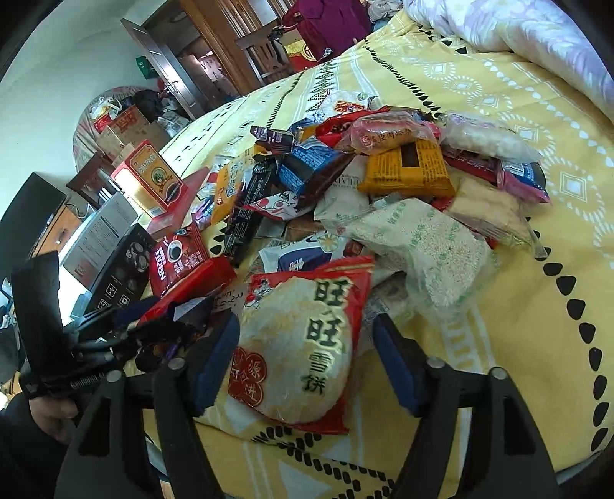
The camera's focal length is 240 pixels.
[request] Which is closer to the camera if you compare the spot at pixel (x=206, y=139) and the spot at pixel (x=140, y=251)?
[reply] the spot at pixel (x=140, y=251)
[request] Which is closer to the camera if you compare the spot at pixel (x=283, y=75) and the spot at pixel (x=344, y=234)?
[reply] the spot at pixel (x=344, y=234)
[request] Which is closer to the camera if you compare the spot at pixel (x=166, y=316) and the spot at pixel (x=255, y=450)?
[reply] the spot at pixel (x=255, y=450)
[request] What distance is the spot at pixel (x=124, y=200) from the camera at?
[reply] about 28.9 cm
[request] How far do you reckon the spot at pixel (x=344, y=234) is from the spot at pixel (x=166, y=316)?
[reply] about 14.6 cm
